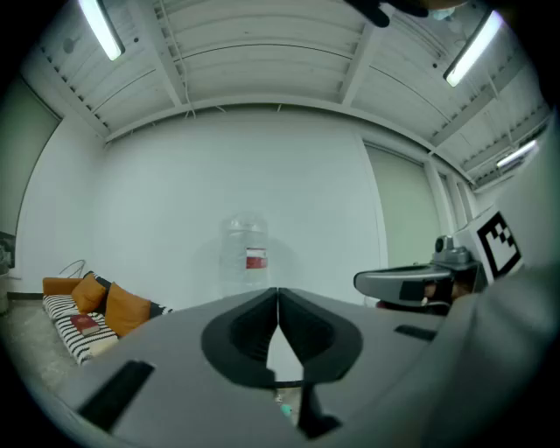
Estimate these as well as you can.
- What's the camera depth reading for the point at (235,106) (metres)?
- Approx. 1.110 m
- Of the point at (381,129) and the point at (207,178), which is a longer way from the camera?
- The point at (381,129)
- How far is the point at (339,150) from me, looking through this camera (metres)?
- Approx. 1.043 m
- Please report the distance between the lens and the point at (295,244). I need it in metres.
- Approx. 0.830 m
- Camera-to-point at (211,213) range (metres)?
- Approx. 0.842 m
